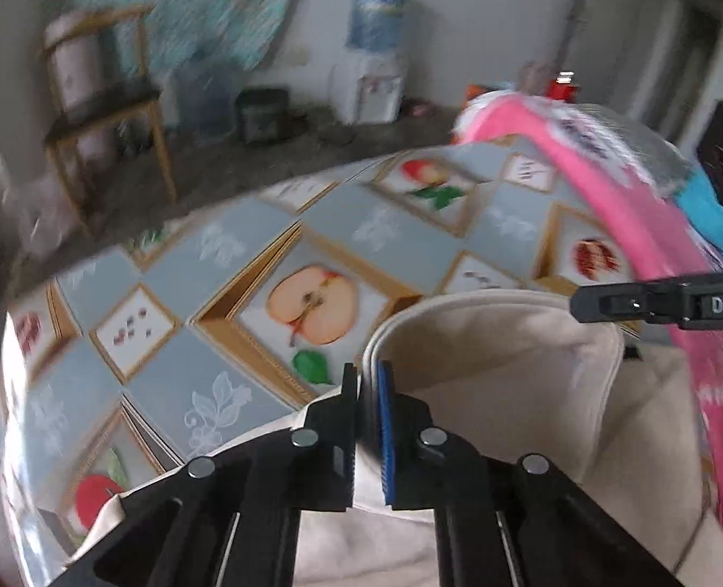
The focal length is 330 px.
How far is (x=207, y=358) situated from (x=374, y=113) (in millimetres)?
1546

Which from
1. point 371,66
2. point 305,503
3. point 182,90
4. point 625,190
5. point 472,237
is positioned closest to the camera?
point 305,503

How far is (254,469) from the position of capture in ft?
0.21

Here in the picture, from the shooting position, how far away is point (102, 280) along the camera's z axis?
0.759ft

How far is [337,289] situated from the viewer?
0.25 m

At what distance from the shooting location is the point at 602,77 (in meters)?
1.61

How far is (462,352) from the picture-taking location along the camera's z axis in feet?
0.54

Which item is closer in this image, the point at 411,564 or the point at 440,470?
the point at 440,470

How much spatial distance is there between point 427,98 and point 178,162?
136.3cm

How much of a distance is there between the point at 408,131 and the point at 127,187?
4.291ft

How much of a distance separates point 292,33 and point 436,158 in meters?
1.34

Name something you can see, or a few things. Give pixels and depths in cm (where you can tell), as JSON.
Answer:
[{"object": "dark pot", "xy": [263, 113], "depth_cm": 112.7}, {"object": "fruit-print tablecloth", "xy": [233, 363], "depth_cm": 20.8}, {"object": "pink blanket", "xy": [646, 218]}, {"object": "wooden chair", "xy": [104, 116], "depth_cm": 62.1}, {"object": "cream jacket", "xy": [512, 379], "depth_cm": 16.8}, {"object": "water dispenser", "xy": [373, 62]}]

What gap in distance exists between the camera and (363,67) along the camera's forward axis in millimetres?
1214

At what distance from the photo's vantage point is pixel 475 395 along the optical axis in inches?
6.60

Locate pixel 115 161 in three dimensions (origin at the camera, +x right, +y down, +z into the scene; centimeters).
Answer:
(-112.6, -60.6, 110.2)

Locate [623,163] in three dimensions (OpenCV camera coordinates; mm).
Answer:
(506, -252, 448)

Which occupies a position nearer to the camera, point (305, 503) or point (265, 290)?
point (305, 503)

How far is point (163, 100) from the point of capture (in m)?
1.09
